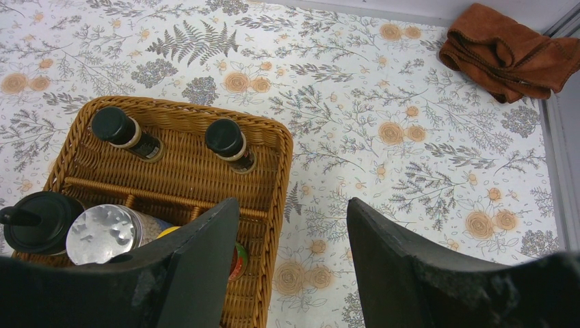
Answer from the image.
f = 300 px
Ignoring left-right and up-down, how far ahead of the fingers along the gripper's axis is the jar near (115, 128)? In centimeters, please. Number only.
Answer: 16.2
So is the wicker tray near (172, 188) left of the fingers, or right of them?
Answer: left
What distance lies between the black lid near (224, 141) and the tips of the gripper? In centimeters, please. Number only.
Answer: 19.5
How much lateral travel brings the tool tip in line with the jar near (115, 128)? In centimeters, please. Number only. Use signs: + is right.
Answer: -19.7
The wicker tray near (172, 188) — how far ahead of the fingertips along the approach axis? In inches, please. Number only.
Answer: 6.4
